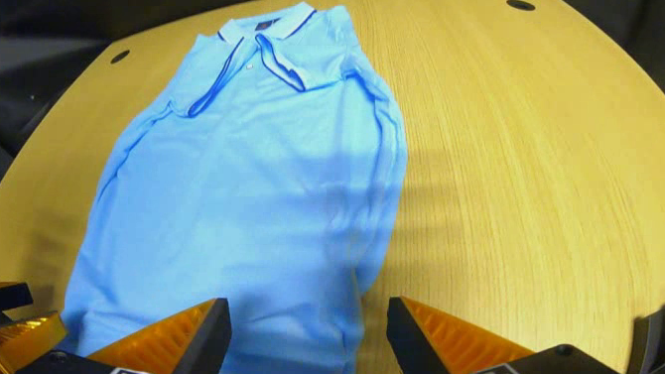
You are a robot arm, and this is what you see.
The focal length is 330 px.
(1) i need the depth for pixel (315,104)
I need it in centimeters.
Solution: 32.1
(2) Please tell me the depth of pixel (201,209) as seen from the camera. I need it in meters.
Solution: 0.266
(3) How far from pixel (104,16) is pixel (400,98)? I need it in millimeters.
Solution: 752
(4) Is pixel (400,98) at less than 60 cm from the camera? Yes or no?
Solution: Yes.
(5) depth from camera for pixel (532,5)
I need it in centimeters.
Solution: 41.2
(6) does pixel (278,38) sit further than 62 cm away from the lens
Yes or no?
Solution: No.
